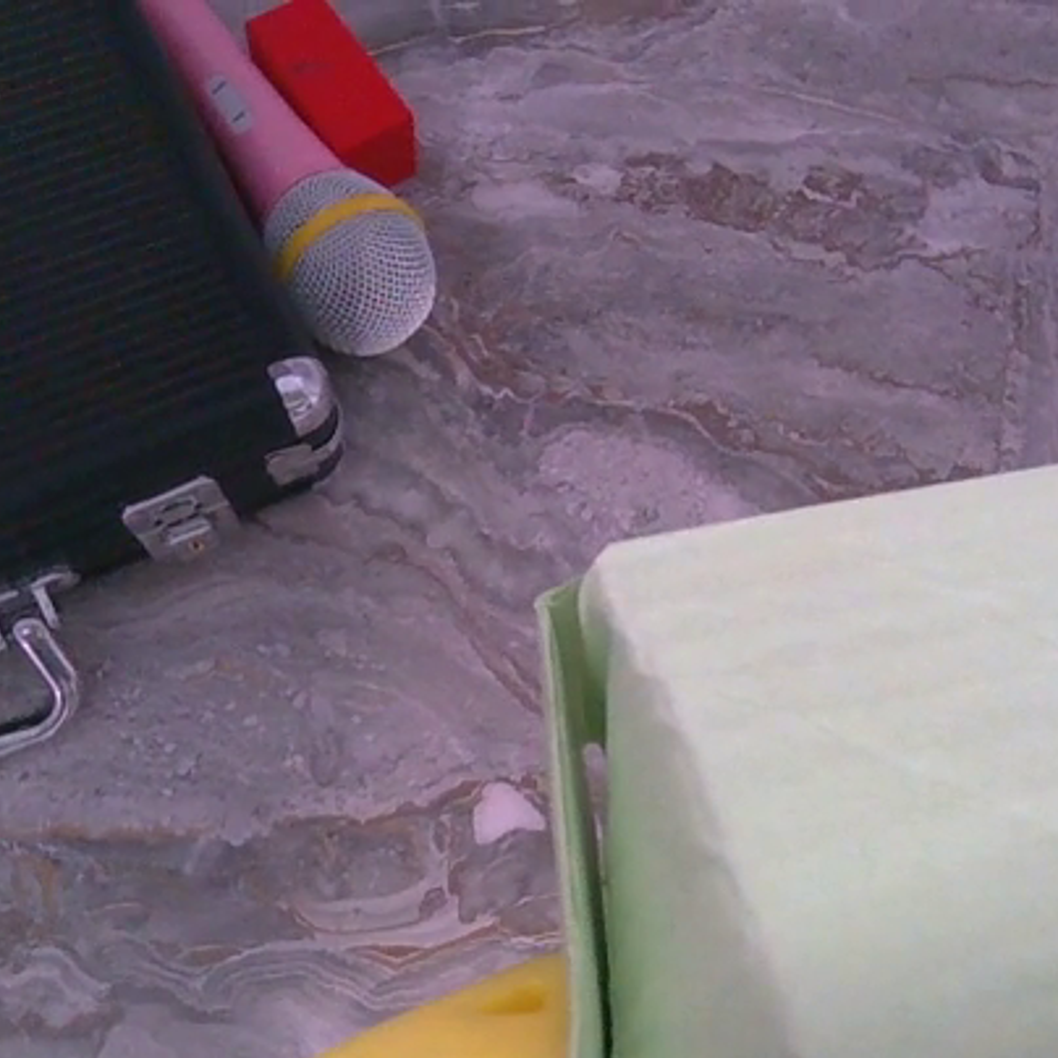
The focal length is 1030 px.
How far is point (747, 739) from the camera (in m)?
0.084
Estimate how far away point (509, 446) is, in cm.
34.9
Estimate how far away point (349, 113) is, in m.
0.339
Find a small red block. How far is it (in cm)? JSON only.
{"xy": [331, 79], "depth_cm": 34.1}
